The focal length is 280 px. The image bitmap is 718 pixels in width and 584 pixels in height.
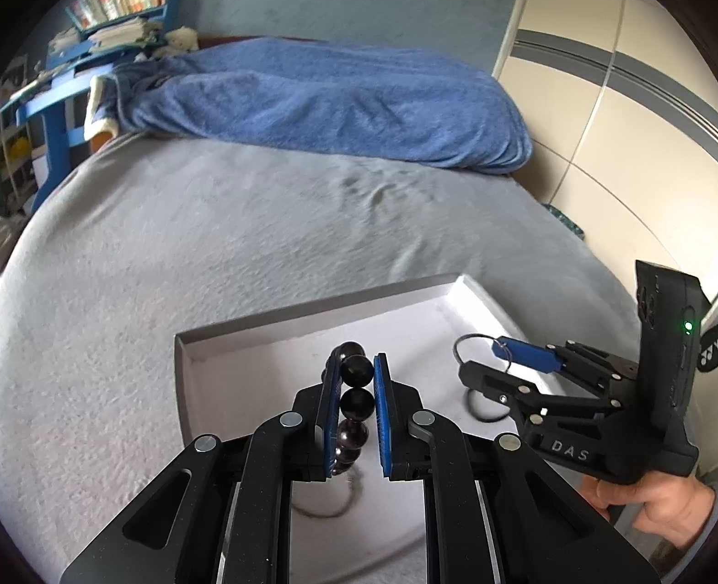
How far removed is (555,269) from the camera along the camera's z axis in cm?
46.1

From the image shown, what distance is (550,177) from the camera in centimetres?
115.0

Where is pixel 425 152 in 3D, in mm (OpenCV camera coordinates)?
(186, -393, 709)

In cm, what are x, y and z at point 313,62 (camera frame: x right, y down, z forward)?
(-14.2, -72.4, 66.3)

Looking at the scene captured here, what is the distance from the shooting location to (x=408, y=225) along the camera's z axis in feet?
1.383

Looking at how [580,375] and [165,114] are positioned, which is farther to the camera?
[165,114]

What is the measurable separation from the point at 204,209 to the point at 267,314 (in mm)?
244

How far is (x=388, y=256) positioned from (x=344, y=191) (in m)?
0.174

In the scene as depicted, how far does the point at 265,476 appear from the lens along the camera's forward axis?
0.165 ft

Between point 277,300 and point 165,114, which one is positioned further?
point 165,114

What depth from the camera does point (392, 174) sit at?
0.597 m

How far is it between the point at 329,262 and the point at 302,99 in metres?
0.541

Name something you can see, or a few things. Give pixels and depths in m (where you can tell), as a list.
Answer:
- black beaded bracelet (356, 382)
- blue blanket (335, 104): 0.613 m
- grey bed (221, 232): 0.315 m
- cream wardrobe (610, 107)

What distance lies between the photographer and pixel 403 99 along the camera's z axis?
696mm

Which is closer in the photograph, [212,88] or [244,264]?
[244,264]

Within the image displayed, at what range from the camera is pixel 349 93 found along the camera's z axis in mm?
624

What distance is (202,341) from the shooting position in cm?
18.6

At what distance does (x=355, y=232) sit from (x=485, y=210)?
366 mm
